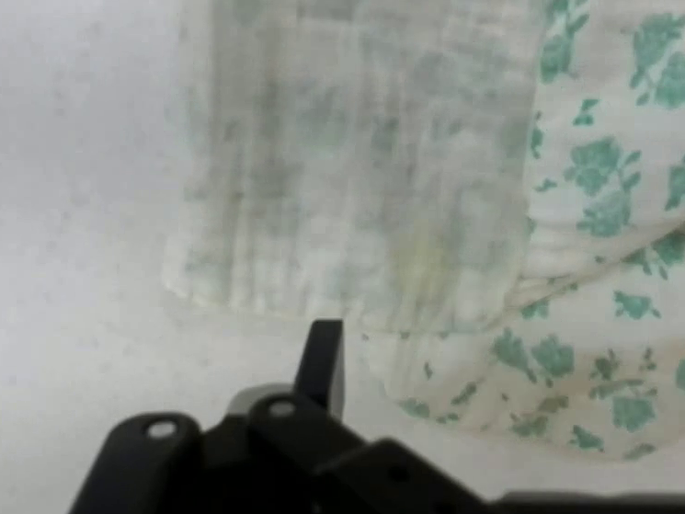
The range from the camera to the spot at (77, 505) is 9.4 cm.
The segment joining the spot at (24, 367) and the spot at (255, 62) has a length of 14.8 cm.
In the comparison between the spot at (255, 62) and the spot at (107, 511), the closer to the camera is the spot at (107, 511).
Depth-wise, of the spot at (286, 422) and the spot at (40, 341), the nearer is the spot at (286, 422).
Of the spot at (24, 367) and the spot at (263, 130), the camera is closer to the spot at (263, 130).
